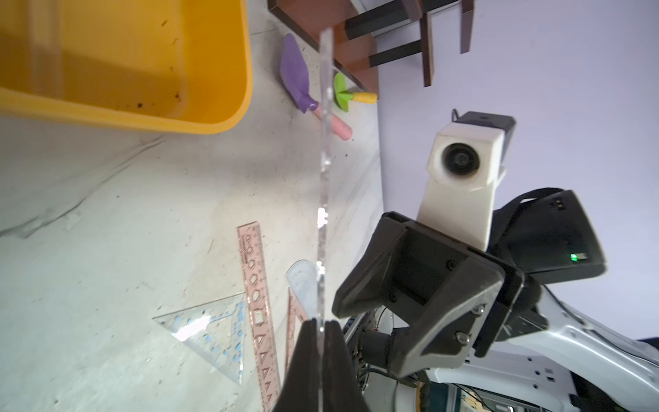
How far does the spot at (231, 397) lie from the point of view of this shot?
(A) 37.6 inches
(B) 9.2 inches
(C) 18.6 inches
(B)
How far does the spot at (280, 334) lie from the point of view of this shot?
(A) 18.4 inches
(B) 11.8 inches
(B)
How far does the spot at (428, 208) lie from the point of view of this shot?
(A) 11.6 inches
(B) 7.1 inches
(B)
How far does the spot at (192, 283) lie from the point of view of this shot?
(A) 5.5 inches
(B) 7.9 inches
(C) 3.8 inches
(B)
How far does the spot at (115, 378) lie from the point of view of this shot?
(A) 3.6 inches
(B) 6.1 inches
(B)
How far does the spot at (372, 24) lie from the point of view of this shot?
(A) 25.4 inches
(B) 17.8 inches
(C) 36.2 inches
(B)
